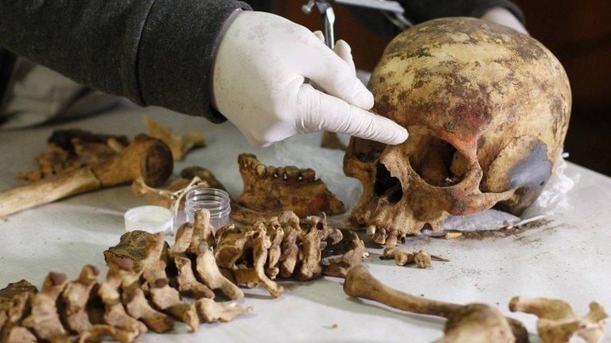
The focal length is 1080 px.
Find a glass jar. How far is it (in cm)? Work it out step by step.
Position in the image: (209, 204)
Endpoints: (185, 197), (229, 212)
Apparent size = sqrt((229 - 185)**2 + (212 - 197)**2) = 46 px
True size ~ 3.9 cm
Depth = focal length * true size / apparent size = 1080 * 3.9 / 46 = 91.6 cm
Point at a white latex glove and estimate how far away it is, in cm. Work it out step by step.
Position in the image: (283, 87)
Endpoints: (218, 51), (406, 136)
Apparent size = sqrt((406 - 218)**2 + (136 - 51)**2) = 206 px
True size ~ 15.9 cm
Depth = focal length * true size / apparent size = 1080 * 15.9 / 206 = 83.4 cm
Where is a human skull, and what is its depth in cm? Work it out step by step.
Position in the image: (460, 127)
Endpoints: (355, 225), (539, 43)
Apparent size = sqrt((539 - 355)**2 + (225 - 43)**2) = 259 px
True size ~ 20.7 cm
Depth = focal length * true size / apparent size = 1080 * 20.7 / 259 = 86.3 cm
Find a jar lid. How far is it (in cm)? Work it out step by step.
Position in the image: (149, 219)
Endpoints: (123, 217), (173, 219)
Apparent size = sqrt((173 - 123)**2 + (219 - 217)**2) = 50 px
True size ~ 4.1 cm
Depth = focal length * true size / apparent size = 1080 * 4.1 / 50 = 88.6 cm
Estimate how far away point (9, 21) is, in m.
0.894
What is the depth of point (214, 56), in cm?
83.2
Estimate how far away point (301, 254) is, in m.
0.809
